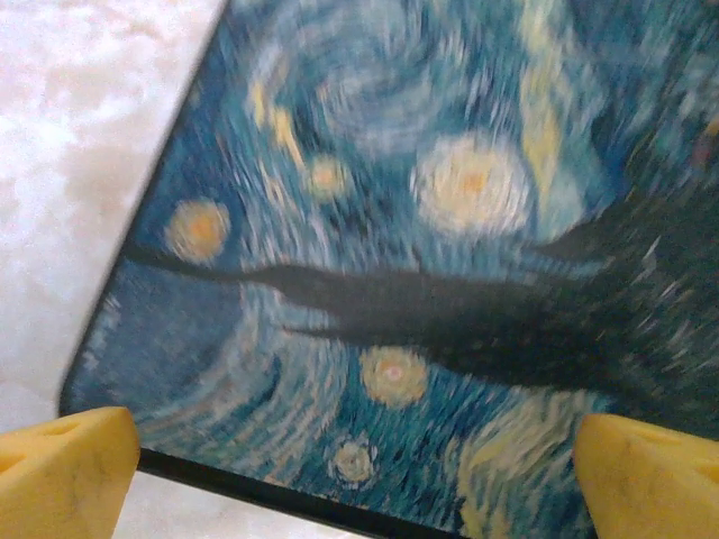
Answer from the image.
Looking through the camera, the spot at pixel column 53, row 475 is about 0.07 m away.
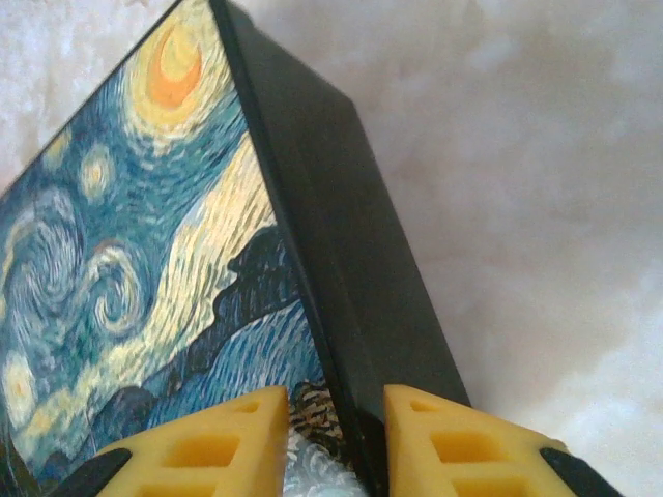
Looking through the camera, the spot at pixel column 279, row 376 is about 0.10 m away.
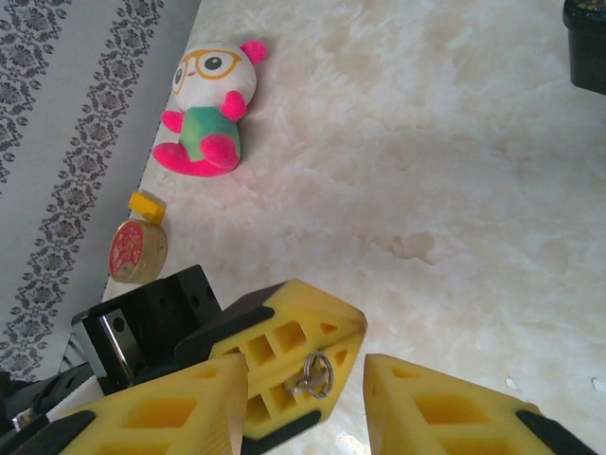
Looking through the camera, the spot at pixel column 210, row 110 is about 0.48 m away.
